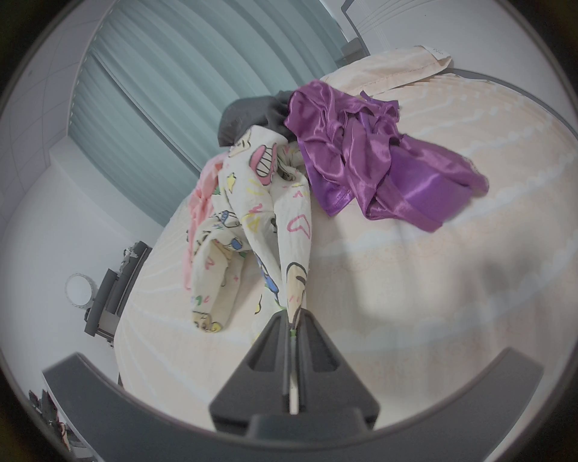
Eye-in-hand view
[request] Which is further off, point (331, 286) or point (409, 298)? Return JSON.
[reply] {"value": "point (331, 286)"}
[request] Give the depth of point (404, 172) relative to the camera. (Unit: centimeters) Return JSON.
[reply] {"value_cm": 10.9}
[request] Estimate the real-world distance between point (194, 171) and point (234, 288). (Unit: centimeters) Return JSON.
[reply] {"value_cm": 176.8}
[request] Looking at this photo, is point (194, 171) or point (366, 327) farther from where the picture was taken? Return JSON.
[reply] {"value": "point (194, 171)"}
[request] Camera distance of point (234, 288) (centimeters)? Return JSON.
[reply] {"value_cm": 17.6}
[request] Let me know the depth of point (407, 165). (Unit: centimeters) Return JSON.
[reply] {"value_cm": 10.7}
